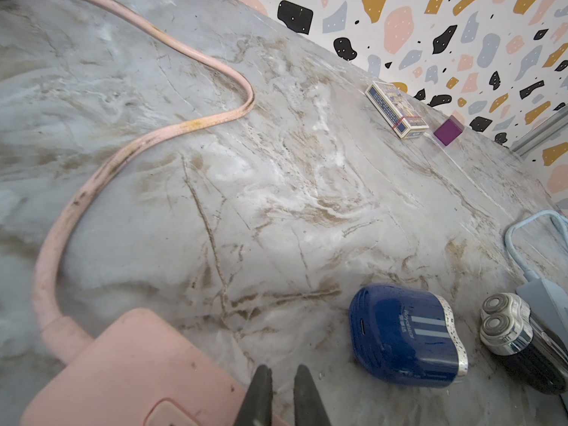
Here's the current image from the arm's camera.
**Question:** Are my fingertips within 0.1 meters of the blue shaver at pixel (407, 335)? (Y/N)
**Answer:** Y

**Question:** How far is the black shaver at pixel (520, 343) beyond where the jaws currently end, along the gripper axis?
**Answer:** 7.5 centimeters in the pointing direction.

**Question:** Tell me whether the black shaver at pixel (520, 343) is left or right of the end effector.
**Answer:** Going by the photo, right.

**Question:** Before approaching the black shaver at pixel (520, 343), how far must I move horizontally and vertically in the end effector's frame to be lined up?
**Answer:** Move the gripper 18.2 centimeters to the right and 6.9 centimeters down.

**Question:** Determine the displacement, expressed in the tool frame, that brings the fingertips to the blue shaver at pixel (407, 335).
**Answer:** Using the gripper's own axes, the move from the fingertips to the blue shaver at pixel (407, 335) is 6.8 centimeters to the right, 2.2 centimeters down and 3.8 centimeters forward.

